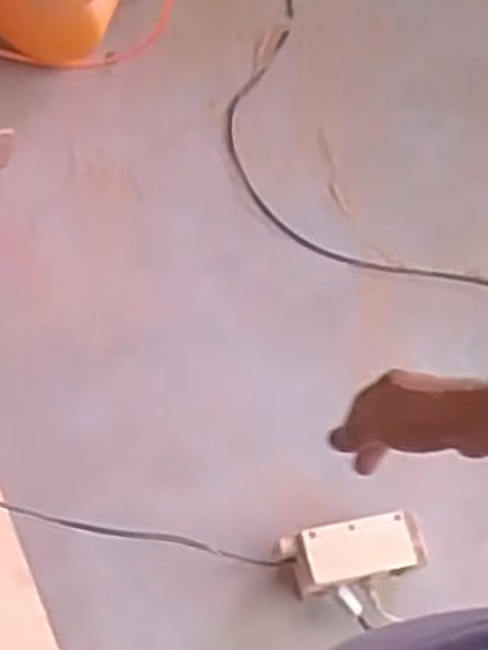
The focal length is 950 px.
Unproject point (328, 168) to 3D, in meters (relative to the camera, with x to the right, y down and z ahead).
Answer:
(0.154, -0.287, 1.760)

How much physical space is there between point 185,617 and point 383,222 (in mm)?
804

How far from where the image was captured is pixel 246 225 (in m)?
1.71

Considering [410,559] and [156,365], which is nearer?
[410,559]

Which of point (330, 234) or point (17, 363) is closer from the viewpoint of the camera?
point (17, 363)

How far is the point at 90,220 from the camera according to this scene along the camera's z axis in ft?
5.51

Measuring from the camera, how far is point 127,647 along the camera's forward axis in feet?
4.22

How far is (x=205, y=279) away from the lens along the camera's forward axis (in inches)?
66.02

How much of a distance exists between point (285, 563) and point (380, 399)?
654 millimetres

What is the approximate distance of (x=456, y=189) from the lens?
5.598 ft

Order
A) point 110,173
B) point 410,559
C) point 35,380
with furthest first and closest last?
point 110,173 → point 35,380 → point 410,559

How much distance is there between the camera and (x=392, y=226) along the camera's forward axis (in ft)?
5.72

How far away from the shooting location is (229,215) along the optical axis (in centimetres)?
171.0

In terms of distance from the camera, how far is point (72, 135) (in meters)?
1.70

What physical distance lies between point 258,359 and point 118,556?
47.7cm

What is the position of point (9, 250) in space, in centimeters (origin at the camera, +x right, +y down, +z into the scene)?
(-40.9, -12.9, 163.0)

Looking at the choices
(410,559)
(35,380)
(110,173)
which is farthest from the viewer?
(110,173)

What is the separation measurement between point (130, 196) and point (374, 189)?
1.465 ft

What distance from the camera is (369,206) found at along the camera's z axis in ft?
5.78

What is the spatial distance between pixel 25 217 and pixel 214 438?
1.661ft

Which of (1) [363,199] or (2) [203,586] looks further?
(1) [363,199]

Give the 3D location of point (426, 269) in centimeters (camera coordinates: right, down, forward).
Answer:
(30.5, -9.5, 164.2)

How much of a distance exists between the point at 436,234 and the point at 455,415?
1079mm
